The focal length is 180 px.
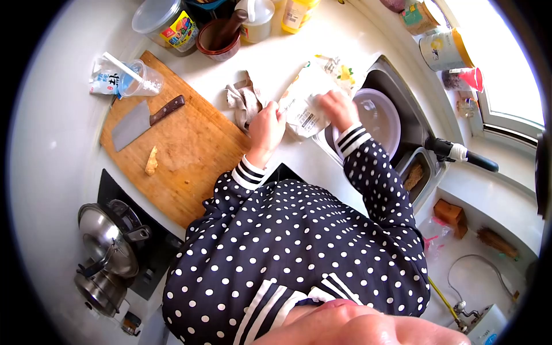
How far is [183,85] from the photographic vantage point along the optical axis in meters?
0.354

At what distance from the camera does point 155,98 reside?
35.6 centimetres

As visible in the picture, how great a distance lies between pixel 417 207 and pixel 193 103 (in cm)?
96.4

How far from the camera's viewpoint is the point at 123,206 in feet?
1.464

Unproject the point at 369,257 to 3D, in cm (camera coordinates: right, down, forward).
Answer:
(13.0, 11.8, 21.1)

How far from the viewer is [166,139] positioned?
0.392 m

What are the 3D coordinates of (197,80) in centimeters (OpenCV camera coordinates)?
(-22.0, -25.8, 38.8)

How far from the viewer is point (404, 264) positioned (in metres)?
0.178

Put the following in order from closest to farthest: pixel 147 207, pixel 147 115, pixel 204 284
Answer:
pixel 204 284
pixel 147 115
pixel 147 207

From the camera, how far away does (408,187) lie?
673mm

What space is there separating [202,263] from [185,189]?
0.303 m

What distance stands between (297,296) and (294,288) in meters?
0.030

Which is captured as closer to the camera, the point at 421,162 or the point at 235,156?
the point at 235,156

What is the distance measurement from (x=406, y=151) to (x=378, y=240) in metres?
0.629

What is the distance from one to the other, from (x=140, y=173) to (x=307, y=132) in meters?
0.499

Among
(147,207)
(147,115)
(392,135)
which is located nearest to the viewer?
(147,115)

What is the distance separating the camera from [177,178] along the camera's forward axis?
42.8cm

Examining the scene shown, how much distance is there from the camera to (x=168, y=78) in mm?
340

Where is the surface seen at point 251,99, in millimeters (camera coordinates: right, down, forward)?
(-68, -185, 395)

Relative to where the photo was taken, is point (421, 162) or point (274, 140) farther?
point (421, 162)

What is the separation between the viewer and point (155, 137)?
0.387 metres

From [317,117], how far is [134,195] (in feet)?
2.177
